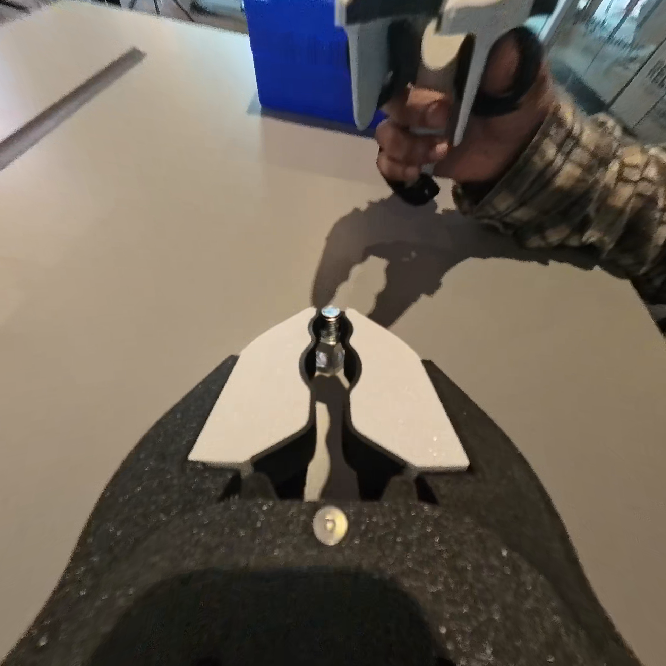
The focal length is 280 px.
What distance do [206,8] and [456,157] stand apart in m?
3.87

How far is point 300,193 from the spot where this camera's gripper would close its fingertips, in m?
0.18

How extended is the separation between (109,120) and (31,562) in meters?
0.38

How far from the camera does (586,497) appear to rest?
166mm

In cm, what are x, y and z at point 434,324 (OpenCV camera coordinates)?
(7.8, -0.6, 21.5)

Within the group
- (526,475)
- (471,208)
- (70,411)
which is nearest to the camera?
(526,475)

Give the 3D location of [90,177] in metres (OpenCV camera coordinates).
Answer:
(-0.211, -0.135, 0.244)

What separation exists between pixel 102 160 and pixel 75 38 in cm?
28.9

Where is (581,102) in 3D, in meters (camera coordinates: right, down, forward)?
(2.189, -2.027, 2.461)

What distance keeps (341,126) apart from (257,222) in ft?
0.69

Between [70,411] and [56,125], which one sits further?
[56,125]

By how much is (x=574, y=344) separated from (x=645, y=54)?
3.37 metres

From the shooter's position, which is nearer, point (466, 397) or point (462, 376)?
point (466, 397)

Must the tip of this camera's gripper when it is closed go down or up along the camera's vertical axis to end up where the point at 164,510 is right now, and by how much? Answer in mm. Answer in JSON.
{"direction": "down", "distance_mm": 44}

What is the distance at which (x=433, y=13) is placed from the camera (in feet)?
0.46

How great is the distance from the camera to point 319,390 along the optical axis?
177 millimetres

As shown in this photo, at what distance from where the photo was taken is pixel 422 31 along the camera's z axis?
0.16 metres

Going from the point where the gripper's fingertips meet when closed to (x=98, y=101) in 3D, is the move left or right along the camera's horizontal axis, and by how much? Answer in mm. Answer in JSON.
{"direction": "left", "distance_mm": 254}

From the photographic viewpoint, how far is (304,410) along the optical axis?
75 mm

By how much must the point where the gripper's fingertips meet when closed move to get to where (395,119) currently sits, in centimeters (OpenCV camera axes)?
(4.2, -13.0, 3.9)

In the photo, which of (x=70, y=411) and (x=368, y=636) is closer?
(x=368, y=636)

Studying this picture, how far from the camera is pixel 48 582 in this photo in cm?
11.8

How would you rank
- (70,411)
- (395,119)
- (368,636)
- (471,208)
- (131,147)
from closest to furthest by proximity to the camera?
1. (368,636)
2. (70,411)
3. (395,119)
4. (471,208)
5. (131,147)

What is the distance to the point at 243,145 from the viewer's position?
30.1 cm

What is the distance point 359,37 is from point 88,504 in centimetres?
25.0

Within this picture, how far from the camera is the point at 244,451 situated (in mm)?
65

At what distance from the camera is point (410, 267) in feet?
0.80
